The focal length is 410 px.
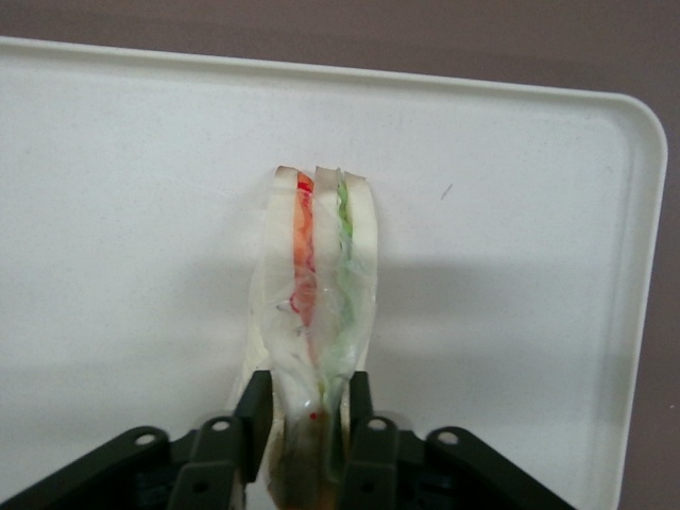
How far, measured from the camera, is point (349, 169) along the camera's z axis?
0.21 meters

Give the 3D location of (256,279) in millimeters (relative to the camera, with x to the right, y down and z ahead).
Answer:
(-38, 9, 182)

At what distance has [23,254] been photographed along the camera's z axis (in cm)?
20.5

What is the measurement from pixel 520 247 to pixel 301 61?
0.15 metres

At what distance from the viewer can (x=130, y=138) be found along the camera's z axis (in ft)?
0.67

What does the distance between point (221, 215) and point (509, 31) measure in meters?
0.18

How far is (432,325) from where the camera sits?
0.23 metres

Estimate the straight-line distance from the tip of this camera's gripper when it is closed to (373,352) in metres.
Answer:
0.07

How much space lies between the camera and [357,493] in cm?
8.4

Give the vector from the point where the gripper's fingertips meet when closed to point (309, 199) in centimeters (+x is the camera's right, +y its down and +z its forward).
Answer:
(-0.3, -8.0, 1.9)

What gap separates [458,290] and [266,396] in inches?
5.04

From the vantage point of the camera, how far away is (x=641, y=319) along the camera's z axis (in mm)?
236

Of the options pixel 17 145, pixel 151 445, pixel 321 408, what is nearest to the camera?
pixel 151 445

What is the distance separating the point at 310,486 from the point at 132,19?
0.22 metres

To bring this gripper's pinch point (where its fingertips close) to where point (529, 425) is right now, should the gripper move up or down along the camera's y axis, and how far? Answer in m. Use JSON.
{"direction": "down", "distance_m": 0.046}

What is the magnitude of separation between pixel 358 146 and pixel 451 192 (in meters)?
0.06

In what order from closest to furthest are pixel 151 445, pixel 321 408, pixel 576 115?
pixel 151 445 < pixel 321 408 < pixel 576 115

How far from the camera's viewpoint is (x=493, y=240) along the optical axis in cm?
22.8

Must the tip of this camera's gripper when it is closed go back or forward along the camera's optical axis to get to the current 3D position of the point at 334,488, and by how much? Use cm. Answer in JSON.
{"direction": "back", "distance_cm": 3.0}

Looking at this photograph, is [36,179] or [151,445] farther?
[36,179]

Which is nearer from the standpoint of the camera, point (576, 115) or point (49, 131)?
point (49, 131)

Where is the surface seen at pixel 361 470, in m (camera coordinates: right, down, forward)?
(0.004, 0.047, 0.091)

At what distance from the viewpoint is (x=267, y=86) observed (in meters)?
0.21

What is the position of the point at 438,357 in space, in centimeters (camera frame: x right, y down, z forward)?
(5.4, 5.5, 23.2)

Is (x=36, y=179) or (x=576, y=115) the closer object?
(x=36, y=179)

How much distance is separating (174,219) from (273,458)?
0.13 meters

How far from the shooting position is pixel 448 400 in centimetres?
23.5
